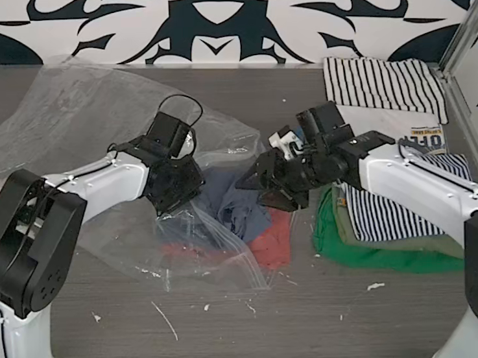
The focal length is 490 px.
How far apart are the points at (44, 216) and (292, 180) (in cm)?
40.1
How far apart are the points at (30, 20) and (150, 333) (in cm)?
74.9
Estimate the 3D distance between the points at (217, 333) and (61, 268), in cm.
41.9
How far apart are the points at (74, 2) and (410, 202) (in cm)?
83.8
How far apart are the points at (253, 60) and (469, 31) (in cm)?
51.0
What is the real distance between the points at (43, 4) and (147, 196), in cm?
61.2
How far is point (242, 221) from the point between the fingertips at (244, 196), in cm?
4.4
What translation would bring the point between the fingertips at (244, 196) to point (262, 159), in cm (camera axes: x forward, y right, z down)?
-5.0, 2.5, -6.9
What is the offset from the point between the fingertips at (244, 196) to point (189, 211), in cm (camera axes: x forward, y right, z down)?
2.5, -9.7, 3.1
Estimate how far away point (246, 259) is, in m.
0.82
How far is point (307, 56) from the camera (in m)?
1.25
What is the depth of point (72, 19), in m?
1.16
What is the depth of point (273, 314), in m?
0.86
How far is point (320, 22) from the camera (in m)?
1.17
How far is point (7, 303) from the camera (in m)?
0.53
